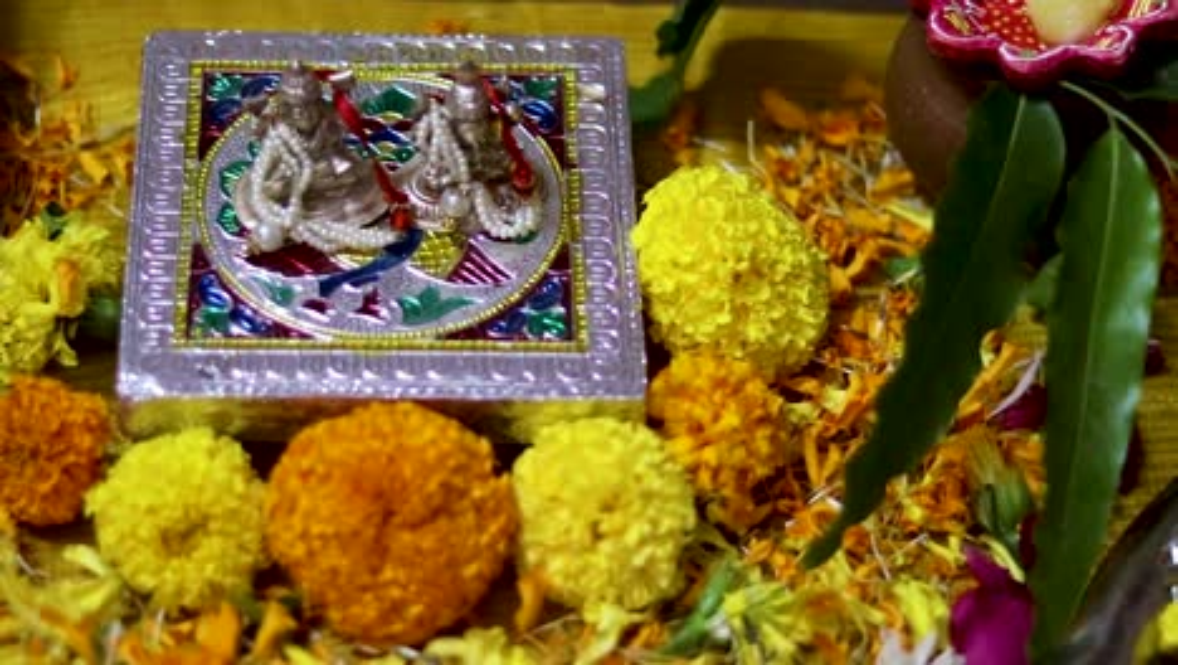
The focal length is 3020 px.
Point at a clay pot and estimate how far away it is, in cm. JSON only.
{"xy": [927, 107], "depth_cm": 91.3}
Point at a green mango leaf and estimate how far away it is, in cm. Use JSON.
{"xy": [1096, 366], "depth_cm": 79.8}
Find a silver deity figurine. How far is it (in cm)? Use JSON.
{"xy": [308, 175], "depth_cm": 88.3}
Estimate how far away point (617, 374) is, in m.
0.877
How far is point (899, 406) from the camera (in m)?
0.802
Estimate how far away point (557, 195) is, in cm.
91.5
